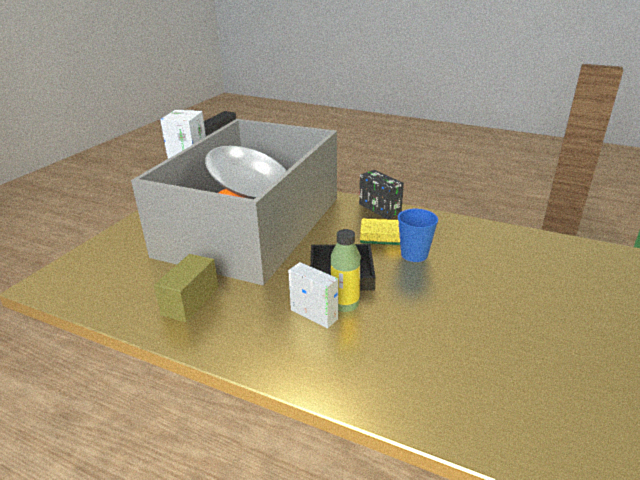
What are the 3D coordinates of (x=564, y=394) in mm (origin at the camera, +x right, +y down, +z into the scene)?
(338, 214, 696)

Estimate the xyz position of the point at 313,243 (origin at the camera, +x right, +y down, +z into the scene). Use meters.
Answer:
(-0.014, 0.007, 1.048)

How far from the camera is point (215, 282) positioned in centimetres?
90.4

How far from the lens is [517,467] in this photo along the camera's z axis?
1.979 ft

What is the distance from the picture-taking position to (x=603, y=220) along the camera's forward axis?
251.3 cm

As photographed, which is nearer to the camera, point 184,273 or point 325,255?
point 184,273

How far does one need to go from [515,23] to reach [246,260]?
3.170 meters

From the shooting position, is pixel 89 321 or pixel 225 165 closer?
pixel 89 321

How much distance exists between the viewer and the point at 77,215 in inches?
104.73

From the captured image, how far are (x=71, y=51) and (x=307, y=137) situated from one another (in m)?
2.763

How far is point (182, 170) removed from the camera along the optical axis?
1.046 metres

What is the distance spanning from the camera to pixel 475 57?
354.4 centimetres

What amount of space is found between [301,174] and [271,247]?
16.6cm

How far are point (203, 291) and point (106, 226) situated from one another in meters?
1.905

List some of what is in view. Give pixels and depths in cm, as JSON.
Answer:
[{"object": "bottle", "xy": [346, 270], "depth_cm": 81.2}, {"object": "box", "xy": [314, 294], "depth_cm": 80.4}]

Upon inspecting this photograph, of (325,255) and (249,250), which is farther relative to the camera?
(325,255)

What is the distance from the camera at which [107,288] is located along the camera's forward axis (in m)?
0.926

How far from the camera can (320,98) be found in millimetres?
4261
